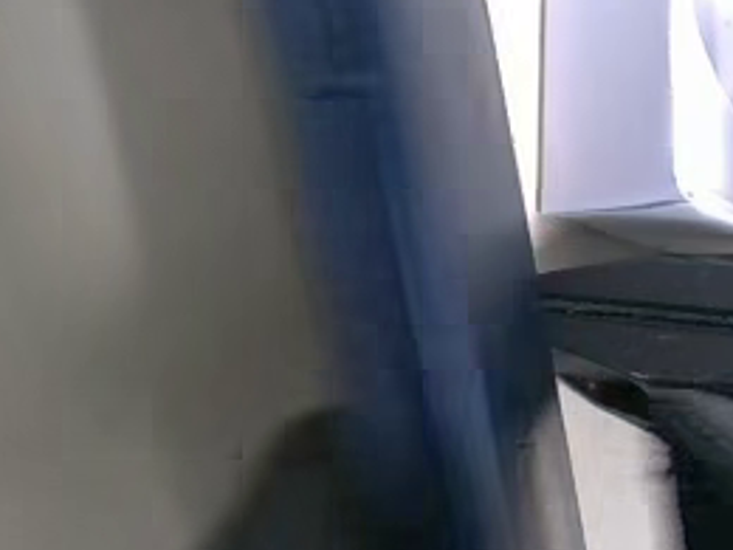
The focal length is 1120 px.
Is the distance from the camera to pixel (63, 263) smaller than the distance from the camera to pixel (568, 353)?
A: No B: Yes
B
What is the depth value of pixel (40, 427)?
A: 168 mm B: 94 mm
B
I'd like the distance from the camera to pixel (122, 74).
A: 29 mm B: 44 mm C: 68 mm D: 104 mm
D
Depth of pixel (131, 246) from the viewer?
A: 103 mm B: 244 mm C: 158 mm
A
